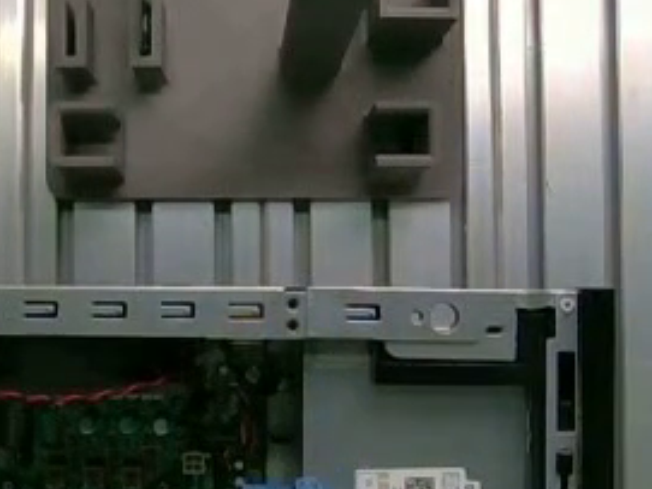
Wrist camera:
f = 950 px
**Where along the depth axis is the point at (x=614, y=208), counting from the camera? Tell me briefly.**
Roughly 19.6 inches from the viewpoint.

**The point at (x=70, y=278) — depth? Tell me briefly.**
About 18.5 inches.

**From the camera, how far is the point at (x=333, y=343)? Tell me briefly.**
Depth: 12.6 inches.

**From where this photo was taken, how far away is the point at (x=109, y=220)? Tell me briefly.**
Maybe 18.6 inches.

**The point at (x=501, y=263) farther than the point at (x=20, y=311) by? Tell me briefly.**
Roughly 7.5 inches farther from the camera.

